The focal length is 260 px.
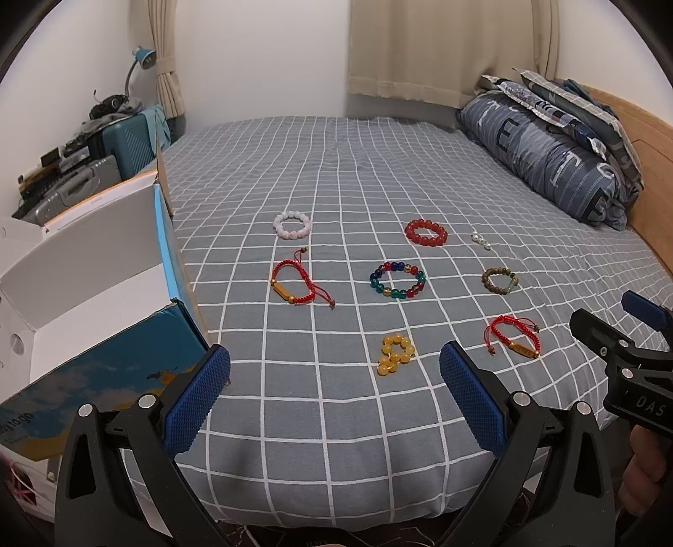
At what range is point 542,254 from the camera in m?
0.375

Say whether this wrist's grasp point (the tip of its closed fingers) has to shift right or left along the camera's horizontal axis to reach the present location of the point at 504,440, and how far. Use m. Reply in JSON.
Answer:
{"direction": "right", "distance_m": 0.050}

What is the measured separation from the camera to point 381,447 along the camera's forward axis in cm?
17.1

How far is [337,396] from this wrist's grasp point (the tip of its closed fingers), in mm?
102

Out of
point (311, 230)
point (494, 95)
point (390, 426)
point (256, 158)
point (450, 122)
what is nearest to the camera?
point (390, 426)

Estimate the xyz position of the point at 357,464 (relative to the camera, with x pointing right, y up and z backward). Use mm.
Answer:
(18, -145, -162)

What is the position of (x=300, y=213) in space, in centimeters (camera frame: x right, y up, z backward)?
(-5.8, 10.7, -42.9)

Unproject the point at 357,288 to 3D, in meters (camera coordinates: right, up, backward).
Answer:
(0.027, -0.014, -0.306)

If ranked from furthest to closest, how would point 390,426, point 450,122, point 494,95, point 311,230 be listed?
point 450,122, point 494,95, point 311,230, point 390,426

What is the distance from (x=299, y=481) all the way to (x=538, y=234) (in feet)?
1.970

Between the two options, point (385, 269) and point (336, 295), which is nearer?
point (336, 295)

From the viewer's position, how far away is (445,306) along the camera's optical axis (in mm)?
285

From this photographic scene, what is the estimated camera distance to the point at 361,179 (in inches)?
24.05

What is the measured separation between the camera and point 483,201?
1.808ft

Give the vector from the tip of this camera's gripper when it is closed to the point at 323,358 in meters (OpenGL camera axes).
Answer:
(-0.011, -0.042, -0.104)

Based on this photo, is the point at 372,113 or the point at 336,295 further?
the point at 372,113

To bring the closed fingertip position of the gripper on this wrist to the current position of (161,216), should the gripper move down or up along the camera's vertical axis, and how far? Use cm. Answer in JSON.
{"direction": "up", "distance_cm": 9.1}

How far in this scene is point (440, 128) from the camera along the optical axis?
3.505 feet

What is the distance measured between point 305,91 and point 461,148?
76.0 cm

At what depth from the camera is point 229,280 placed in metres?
0.305

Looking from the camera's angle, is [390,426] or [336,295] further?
[336,295]

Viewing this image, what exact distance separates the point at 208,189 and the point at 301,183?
23.5cm

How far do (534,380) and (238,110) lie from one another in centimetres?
141.3

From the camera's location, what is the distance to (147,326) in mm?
121

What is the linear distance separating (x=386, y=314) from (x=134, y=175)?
1.078m

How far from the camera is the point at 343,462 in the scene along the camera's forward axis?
6.41 inches

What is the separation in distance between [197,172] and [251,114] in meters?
0.594
